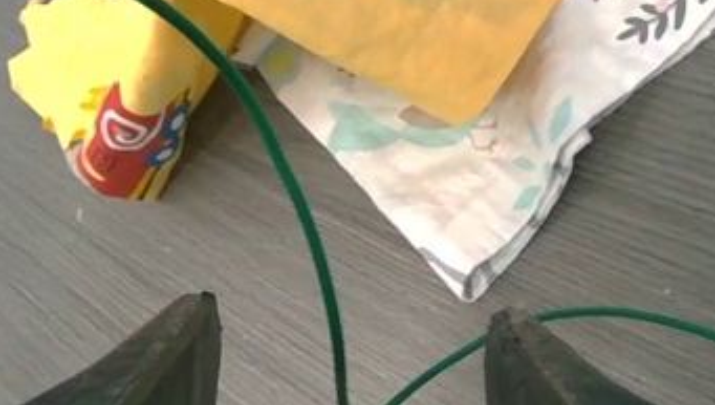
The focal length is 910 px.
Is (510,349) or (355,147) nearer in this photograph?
(510,349)

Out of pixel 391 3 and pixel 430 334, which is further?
pixel 430 334

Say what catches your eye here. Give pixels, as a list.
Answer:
- dark green cable (296, 196)

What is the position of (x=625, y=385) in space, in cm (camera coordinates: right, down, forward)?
(7.8, 5.3, 26.0)

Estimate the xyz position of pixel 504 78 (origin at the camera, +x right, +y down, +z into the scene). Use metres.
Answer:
(0.044, -0.037, 0.274)

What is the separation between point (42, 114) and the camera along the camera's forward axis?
1.553ft

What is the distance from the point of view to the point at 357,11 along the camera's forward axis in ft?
0.888

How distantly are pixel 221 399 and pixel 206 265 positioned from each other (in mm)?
59

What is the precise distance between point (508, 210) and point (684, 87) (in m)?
0.066

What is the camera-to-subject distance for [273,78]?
381 mm

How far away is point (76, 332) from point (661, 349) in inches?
11.05

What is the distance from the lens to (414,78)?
0.906 ft

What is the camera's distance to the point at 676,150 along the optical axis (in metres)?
0.271

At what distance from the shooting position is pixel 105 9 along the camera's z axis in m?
0.445

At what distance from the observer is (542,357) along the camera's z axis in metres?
0.114

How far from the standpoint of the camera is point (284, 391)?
33.9 centimetres

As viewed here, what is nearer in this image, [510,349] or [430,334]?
[510,349]
